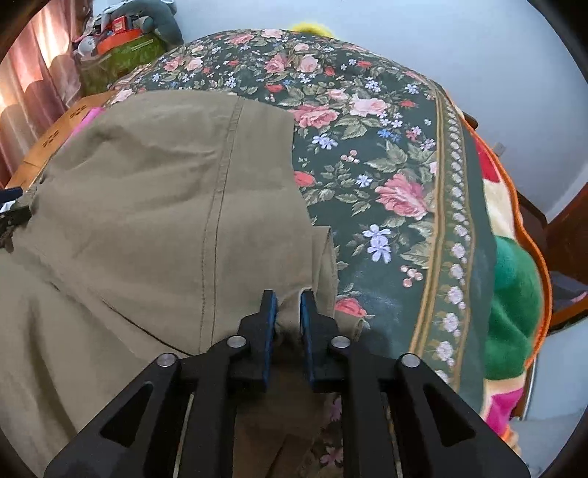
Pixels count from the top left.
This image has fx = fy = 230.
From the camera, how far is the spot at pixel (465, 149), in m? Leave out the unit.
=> 0.191
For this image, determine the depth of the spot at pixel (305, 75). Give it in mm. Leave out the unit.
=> 314
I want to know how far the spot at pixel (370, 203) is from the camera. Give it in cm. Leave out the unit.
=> 17.0
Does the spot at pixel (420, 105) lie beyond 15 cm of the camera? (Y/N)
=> Y
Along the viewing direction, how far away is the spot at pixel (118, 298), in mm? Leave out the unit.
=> 102
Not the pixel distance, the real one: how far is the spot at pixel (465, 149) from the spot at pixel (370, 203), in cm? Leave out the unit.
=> 17.0
